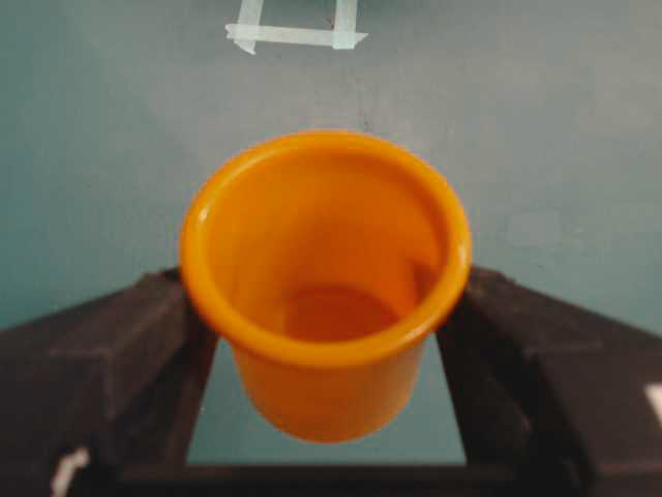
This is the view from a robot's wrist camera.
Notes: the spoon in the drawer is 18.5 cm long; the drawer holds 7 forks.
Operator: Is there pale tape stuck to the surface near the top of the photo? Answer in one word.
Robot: Yes
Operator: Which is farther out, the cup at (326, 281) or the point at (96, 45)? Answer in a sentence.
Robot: From the camera's viewpoint, the farther of the cup at (326, 281) and the point at (96, 45) is the point at (96, 45).
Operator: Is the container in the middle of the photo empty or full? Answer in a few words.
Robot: It looks empty
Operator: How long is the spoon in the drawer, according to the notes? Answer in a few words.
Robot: 18.5 cm
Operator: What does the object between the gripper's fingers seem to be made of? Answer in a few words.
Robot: Smooth, shiny plastic
